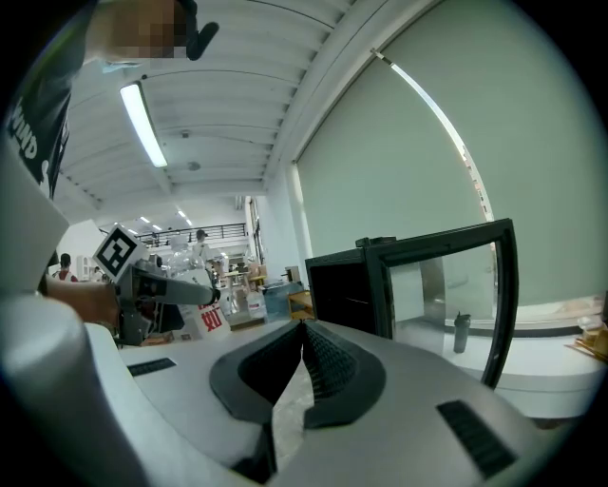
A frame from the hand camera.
Could you figure out which of the surface at (290, 161) and the surface at (283, 295) is farther away?
Between the surface at (283, 295) and the surface at (290, 161), the one that lies farther from the camera is the surface at (290, 161).
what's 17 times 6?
102
Would the surface at (243, 151) be more than 490 cm from the camera in this shot? True or false?
false
Tell me the distance from the camera to the surface at (289, 289). Use cm.
The distance between the camera and the surface at (289, 289) comes out to 179 cm.
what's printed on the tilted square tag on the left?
it has a black and white blocky marker pattern, like a fiducial tag.
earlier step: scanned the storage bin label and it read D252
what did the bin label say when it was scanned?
the bin label read D252.
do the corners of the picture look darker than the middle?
yes, the corners fade to black around the round wide-angle view.
As seen in the photo, which lies farther from the camera: the fridge near (347, 286) or the surface at (300, 163)?
Out of the fridge near (347, 286) and the surface at (300, 163), the one further from the camera is the surface at (300, 163).
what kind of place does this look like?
it looks like a big indoor workspace or lab with a high white ceiling.
